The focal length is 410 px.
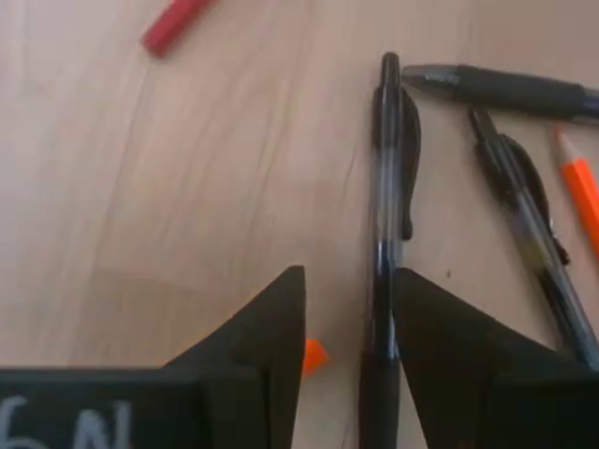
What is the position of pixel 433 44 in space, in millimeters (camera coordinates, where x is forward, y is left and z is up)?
(126, -42, 57)

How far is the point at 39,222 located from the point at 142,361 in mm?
51

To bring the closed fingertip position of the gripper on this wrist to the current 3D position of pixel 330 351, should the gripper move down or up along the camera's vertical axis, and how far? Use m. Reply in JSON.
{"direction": "down", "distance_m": 0.019}

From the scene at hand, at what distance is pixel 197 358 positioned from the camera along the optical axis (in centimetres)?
6.2

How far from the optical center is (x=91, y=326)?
4.68 inches

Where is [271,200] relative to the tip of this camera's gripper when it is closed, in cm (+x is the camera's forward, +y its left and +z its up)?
(1.3, 2.3, 2.5)

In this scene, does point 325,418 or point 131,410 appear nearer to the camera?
point 131,410

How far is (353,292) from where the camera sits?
0.120 meters

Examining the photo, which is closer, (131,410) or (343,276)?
(131,410)

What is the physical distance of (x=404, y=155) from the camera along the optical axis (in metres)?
0.119

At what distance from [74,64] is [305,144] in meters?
0.074

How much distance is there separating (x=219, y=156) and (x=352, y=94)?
45 millimetres

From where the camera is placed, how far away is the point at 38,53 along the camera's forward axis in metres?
0.124

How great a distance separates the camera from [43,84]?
0.405ft

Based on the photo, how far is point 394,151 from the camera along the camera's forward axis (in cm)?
11.8

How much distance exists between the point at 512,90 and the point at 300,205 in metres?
0.074

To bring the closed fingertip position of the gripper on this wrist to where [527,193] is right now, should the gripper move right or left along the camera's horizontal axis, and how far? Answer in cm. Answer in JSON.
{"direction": "right", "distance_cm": 5.3}

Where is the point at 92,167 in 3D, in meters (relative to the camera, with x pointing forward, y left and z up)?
(0.122, 0.061, 0.017)

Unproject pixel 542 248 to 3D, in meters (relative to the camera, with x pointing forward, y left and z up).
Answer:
(0.117, -0.072, -0.007)

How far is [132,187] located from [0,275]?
45 millimetres

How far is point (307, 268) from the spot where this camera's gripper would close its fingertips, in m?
0.018

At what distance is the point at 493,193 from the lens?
12.3cm

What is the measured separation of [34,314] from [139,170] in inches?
2.01

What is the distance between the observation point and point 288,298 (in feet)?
0.275
